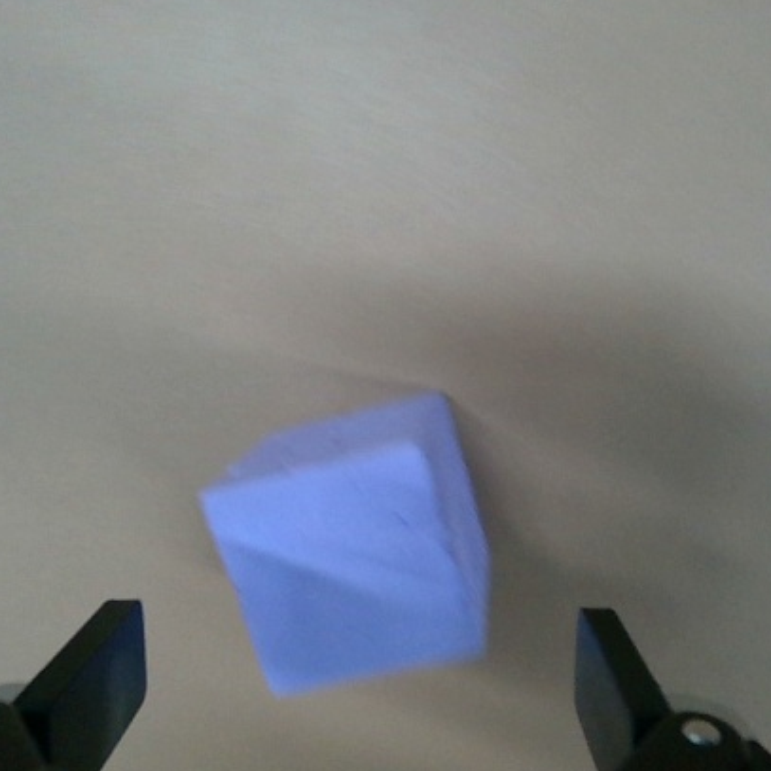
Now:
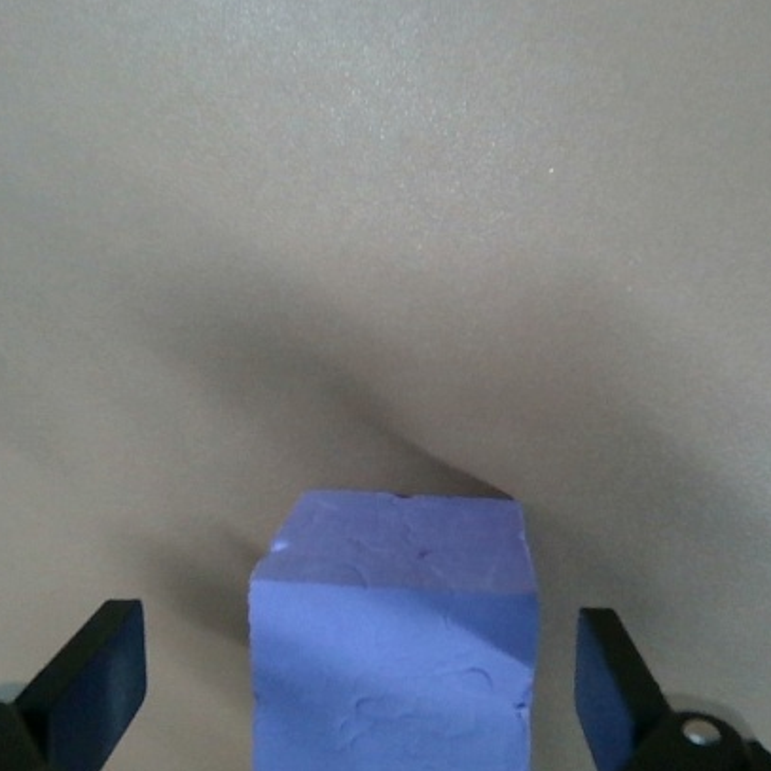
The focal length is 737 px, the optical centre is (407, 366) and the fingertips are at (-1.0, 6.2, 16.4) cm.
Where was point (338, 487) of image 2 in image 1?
[290, 427]
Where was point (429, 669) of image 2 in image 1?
[359, 528]
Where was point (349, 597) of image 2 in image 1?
[279, 491]
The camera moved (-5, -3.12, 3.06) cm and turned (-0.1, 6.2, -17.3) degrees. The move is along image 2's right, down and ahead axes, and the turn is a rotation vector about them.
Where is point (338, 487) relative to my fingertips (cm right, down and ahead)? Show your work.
In image 1: (290, 427)
Lens distortion: small
With the camera's turn undone = (290, 427) rotated by (0.1, -6.2, 17.3) degrees = (195, 377)
Disparity in x = 195 − 338 = -143 px
Pixels from centre = 195 − 407 = -212 px
Depth = (focal length × move right − pixels from centre × move ahead) ÷ disparity = (737 × (-5) − (-212) × 3.06) ÷ (-143) = (-3685 − (-648.72)) ÷ (-143) = -3036.28 ÷ (-143) = 21.2 cm
Right of the camera = (x − centre x) × depth ÷ focal length = (338 − 407) × 21.2 ÷ 737 = -2.0 cm
Down from the camera = (y − centre y) × depth ÷ focal length = (487 − 366) × 21.2 ÷ 737 = 3.5 cm
From the fingertips = (right, down, depth) − fingertips = (-2.0, 3.5, 21.2) − (-1.0, 6.2, 16.4) = (-1.0, -2.7, 4.8) cm
Between the fingers? no
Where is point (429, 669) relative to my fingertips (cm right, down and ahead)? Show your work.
In image 1: (359, 528)
Lens distortion: small
With the camera's turn undone = (359, 528) rotated by (0.1, -6.2, 17.3) degrees = (232, 495)
Disparity in x = 232 − 429 = -197 px
Pixels from centre = 232 − 407 = -175 px
Depth = (focal length × move right − pixels from centre × move ahead) ÷ disparity = (737 × (-5) − (-175) × 3.06) ÷ (-197) = (-3685 − (-535.5)) ÷ (-197) = -3149.5 ÷ (-197) = 16.0 cm
Right of the camera = (x − centre x) × depth ÷ focal length = (429 − 407) × 16.0 ÷ 737 = 0.5 cm
Down from the camera = (y − centre y) × depth ÷ focal length = (669 − 366) × 16.0 ÷ 737 = 6.6 cm
From the fingertips = (right, down, depth) − fingertips = (0.5, 6.6, 16.0) − (-1.0, 6.2, 16.4) = (1.5, 0.4, -0.4) cm
Between the fingers? yes
